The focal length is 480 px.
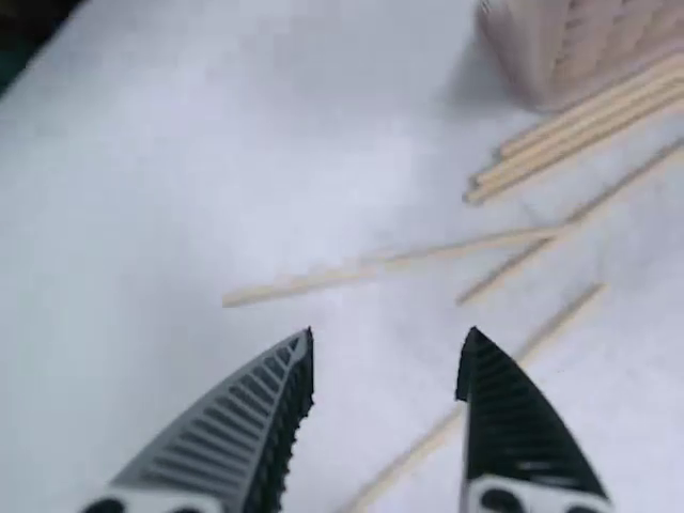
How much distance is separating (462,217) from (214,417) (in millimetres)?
165

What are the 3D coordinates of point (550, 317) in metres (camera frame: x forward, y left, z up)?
(0.222, -0.100, -0.031)

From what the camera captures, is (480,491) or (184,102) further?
(184,102)

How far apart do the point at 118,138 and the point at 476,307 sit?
0.778 ft

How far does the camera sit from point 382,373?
0.821 ft

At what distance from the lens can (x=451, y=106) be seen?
0.754 feet

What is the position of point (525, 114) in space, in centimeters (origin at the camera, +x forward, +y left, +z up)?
(21.9, -8.7, 6.1)

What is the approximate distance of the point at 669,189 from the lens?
0.203 m

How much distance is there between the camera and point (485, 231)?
22.8 cm

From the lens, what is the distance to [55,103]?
12.85 inches

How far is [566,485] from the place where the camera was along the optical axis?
0.255ft

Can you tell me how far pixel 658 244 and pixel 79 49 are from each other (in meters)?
0.345

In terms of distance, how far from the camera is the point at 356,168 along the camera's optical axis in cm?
24.7

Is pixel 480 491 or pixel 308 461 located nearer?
pixel 480 491

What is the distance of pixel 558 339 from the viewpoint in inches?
8.76

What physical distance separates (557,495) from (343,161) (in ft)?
0.640

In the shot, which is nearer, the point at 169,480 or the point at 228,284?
the point at 169,480

